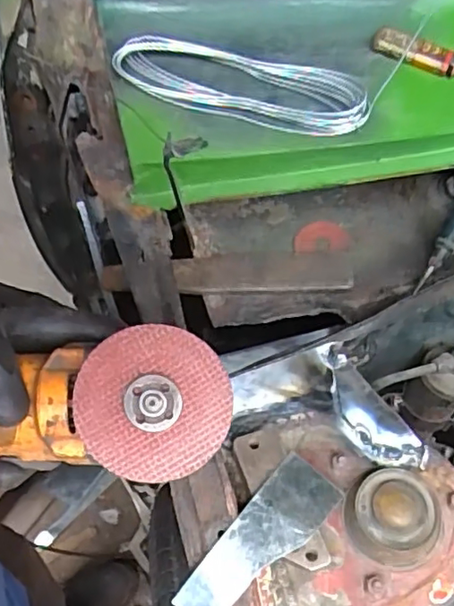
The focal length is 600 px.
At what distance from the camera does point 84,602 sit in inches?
46.08

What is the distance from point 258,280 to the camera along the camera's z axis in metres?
0.603

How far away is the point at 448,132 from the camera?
53.5cm

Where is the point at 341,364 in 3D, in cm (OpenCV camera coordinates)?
(10.5, 5.8, 54.1)

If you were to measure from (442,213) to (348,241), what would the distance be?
0.323ft

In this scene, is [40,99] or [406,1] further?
[40,99]

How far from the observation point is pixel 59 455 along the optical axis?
1.060 ft

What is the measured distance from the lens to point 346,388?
1.727ft

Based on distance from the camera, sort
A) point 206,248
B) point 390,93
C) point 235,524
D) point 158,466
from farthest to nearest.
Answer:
1. point 206,248
2. point 390,93
3. point 235,524
4. point 158,466

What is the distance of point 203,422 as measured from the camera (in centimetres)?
30.8

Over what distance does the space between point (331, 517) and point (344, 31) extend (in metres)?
0.411

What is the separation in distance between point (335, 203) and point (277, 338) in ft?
0.614

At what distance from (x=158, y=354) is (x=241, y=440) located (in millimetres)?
176

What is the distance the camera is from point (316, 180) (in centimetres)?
54.5

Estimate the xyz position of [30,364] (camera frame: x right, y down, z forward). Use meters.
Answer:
(-0.108, 0.036, 0.338)

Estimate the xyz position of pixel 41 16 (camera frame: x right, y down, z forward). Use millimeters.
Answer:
(-167, -256, 604)

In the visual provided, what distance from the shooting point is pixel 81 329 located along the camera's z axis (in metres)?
0.376

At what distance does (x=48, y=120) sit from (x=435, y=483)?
54.6 centimetres

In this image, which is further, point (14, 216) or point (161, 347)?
point (14, 216)

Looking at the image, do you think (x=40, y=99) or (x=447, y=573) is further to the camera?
(x=40, y=99)

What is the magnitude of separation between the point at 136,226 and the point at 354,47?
0.802 ft

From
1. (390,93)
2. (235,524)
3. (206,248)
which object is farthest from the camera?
(206,248)

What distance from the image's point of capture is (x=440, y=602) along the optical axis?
0.404m
